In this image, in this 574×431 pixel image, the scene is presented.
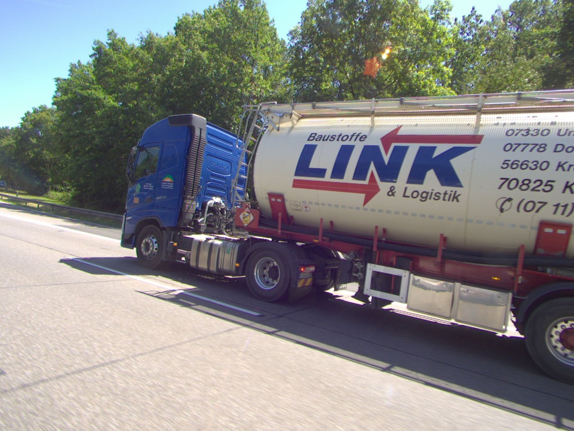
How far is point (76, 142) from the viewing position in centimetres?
3045

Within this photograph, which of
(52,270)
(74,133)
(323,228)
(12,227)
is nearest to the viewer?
(323,228)

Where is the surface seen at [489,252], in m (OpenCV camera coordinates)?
(2.87, 0.51, 4.93)

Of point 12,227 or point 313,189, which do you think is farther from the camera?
point 12,227

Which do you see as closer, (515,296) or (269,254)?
(515,296)

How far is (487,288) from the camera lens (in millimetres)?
5233

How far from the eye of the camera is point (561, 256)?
4.81 meters

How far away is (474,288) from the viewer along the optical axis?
494 cm

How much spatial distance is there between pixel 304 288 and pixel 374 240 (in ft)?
5.30

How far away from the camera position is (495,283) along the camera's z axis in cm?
527

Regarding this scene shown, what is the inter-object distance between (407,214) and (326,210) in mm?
1477

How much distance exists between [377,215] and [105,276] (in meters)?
5.55

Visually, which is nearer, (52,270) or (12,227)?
(52,270)

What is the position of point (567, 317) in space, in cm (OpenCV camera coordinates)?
(384, 134, 471)

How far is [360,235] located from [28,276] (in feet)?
19.9

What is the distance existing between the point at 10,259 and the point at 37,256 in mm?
826

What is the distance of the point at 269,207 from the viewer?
25.1 ft

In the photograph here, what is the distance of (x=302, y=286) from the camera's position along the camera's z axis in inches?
265

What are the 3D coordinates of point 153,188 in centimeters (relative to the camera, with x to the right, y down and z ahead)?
(-326, -65, 879)

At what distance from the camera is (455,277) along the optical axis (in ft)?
18.3

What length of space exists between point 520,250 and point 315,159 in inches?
139

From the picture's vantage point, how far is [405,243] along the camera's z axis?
611 centimetres

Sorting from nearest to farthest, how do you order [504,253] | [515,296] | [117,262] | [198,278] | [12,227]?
[515,296] → [504,253] → [198,278] → [117,262] → [12,227]
